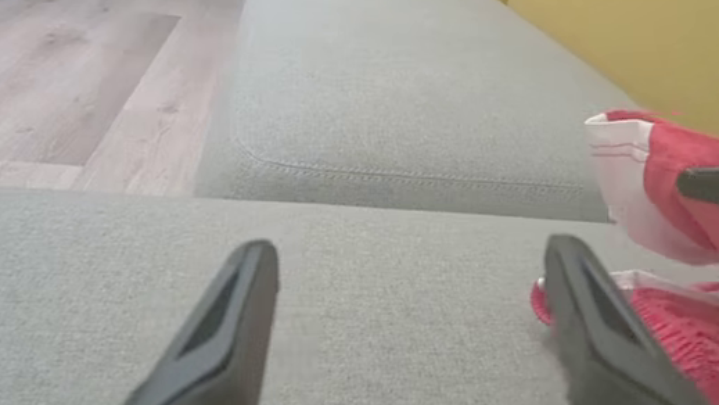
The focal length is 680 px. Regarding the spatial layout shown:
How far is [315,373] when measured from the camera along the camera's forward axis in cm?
30.5

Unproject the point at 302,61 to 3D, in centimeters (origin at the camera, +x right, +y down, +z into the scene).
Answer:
(-6.8, -17.0, 82.6)

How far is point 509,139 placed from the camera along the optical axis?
685 mm

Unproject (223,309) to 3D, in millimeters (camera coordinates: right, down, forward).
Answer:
(-18, 15, 93)

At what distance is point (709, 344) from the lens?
0.861ft

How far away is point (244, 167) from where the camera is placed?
633mm

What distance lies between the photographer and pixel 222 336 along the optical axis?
0.08 metres

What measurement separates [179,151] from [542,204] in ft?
3.05

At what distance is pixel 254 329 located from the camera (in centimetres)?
8.9

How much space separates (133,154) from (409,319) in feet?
3.68

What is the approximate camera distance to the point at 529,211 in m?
0.65

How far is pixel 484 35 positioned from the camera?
1.05 m

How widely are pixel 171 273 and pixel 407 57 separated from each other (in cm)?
55.2

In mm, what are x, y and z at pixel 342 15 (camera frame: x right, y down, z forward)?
(-25, -283, 1032)

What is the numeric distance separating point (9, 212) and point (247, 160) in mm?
244

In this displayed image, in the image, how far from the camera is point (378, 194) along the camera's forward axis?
24.44 inches
